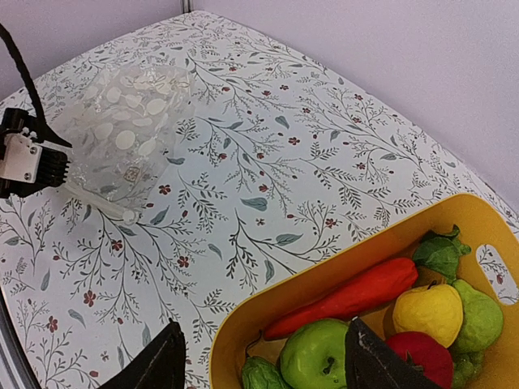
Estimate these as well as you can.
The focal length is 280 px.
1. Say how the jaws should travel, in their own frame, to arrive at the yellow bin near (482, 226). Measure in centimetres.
24.1 to the right, then 4.5 down, then 13.2 forward
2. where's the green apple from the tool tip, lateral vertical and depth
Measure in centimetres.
3.9 to the right, then 11.1 down, then 5.0 forward
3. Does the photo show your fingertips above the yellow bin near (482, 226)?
No
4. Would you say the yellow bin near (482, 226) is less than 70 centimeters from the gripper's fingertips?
Yes
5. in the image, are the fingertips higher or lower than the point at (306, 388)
Higher
